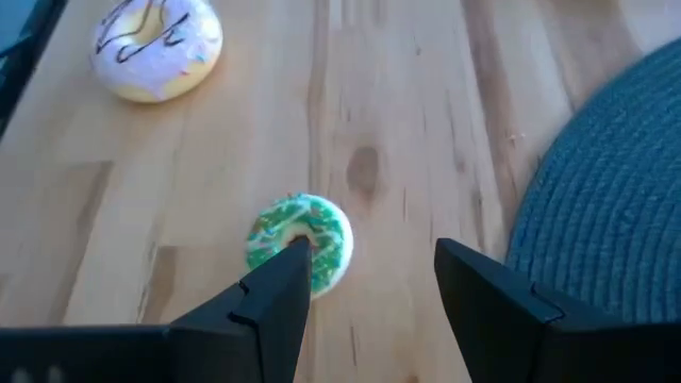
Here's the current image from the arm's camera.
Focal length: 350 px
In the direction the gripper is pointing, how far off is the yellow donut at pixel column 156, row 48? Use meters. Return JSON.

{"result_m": 0.128}

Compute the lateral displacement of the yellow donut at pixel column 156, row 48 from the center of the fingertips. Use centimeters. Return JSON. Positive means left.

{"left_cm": 12.5}

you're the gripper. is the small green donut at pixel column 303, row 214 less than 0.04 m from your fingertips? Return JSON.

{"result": false}

